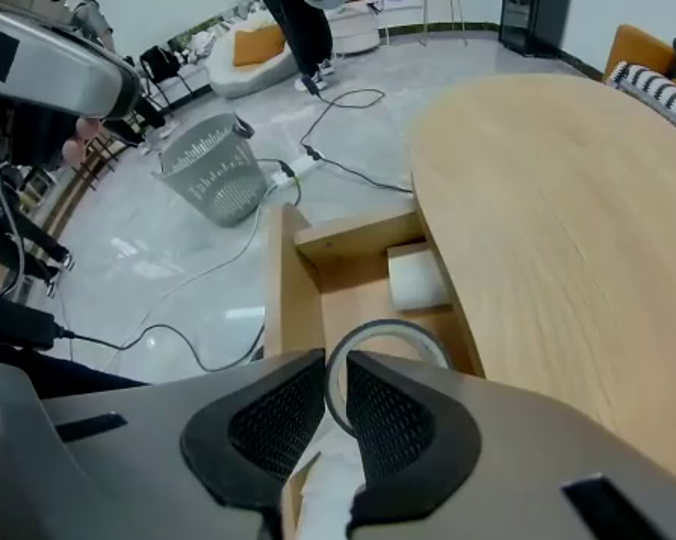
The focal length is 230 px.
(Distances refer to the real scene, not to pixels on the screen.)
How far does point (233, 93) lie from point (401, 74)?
1.327 metres

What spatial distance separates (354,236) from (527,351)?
0.510 ft

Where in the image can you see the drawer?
(285, 288)

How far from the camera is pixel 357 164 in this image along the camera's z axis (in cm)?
81.2

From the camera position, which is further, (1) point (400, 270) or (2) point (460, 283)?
(1) point (400, 270)

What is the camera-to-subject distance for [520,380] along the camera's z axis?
0.088 meters

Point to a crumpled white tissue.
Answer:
(325, 498)

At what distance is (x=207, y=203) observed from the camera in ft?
2.280

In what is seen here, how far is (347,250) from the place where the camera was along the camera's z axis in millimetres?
224

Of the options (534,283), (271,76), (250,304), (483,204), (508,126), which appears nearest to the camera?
(534,283)

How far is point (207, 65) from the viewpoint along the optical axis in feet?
4.390

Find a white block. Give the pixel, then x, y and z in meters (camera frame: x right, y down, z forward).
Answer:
(418, 279), at (0.071, 0.009, 0.196)

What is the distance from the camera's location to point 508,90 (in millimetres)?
174

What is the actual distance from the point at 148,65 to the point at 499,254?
3191 mm

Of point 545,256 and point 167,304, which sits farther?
point 167,304

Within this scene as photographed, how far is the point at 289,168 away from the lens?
0.811m

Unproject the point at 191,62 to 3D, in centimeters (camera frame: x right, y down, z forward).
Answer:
(-152.1, -206.7, 149.3)

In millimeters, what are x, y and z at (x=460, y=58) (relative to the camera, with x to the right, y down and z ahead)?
(906, -1486, 1100)

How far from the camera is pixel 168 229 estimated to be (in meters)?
0.914

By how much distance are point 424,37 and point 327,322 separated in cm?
260.2

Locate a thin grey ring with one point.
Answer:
(383, 328)
